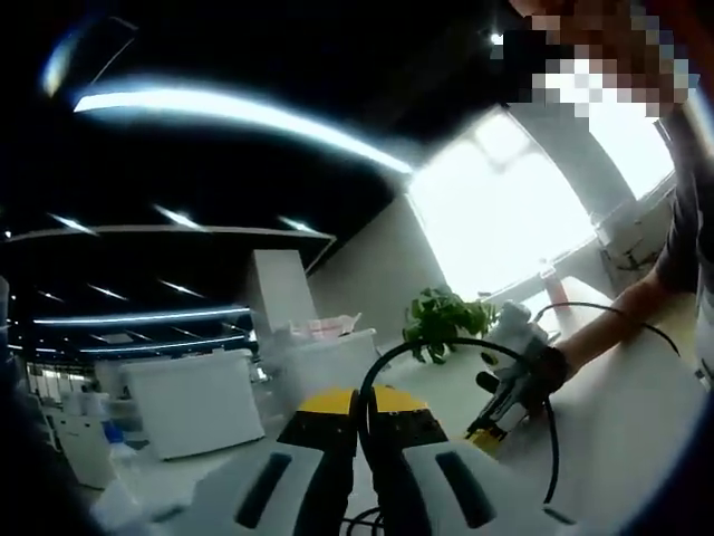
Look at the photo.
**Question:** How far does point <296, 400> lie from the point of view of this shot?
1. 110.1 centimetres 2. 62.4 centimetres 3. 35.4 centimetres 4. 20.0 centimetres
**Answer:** 2.

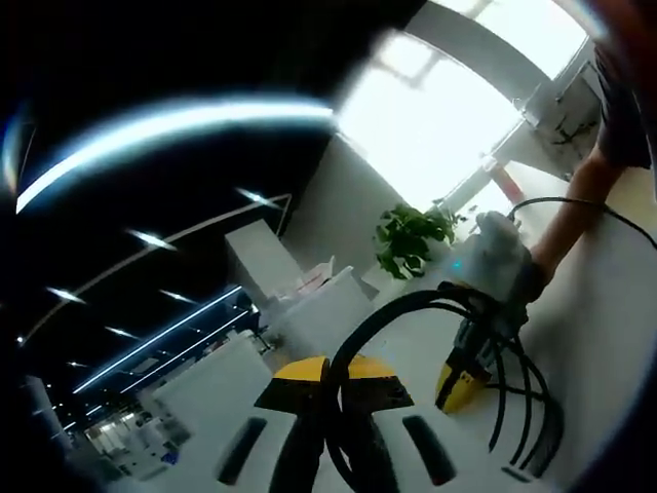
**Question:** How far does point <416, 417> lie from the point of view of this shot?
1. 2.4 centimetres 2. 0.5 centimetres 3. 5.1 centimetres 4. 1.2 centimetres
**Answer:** 3.

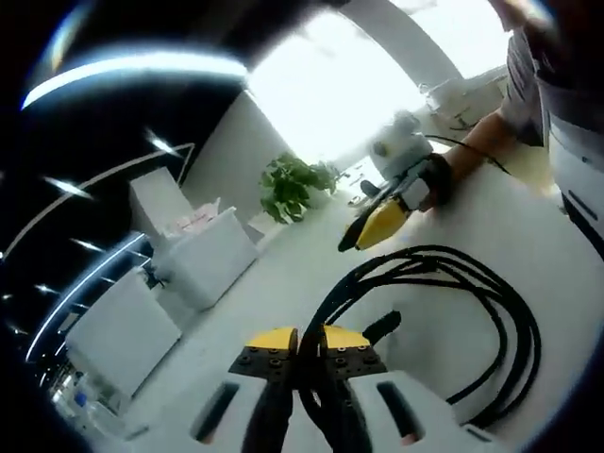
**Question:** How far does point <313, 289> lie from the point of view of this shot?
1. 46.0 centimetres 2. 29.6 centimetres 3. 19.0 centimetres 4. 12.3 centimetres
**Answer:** 2.

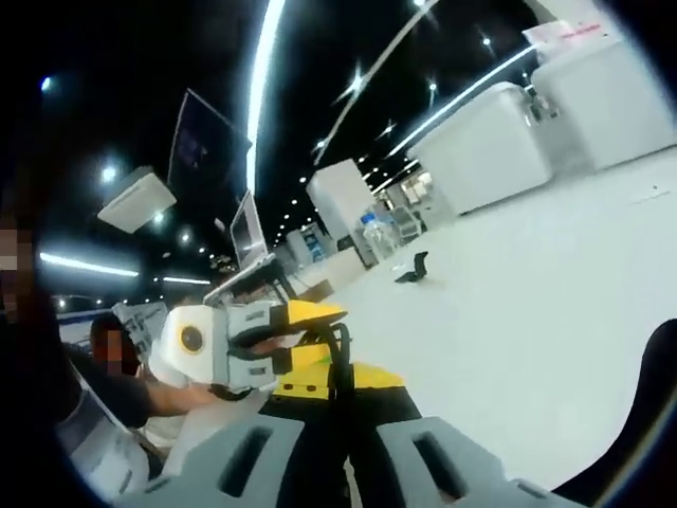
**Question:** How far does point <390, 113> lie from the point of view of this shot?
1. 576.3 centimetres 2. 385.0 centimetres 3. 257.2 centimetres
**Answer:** 2.

